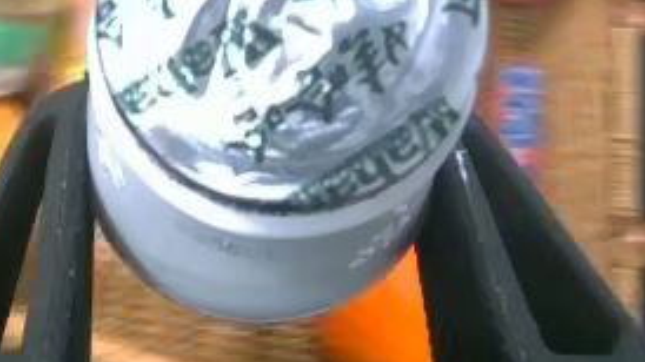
How much more remote from the camera is the point at (453, 226) than the point at (283, 200)? Report lengths in centimeters. Leave out the unit.
Answer: 2.4
State how much farther from the camera the point at (3, 106) is than the point at (366, 36). Report lengths in centimeters. Leave out the unit.
Answer: 17.3
distance camera the point at (50, 316)
Report lengths in centimeters. Leave out the unit.
Answer: 7.9
So is the point at (69, 302) further from the camera than 20 centimetres, would you say?
Answer: No
What's the depth to the point at (335, 292)? Report lengths in centimeters. Leave out the unit.
Answer: 9.9
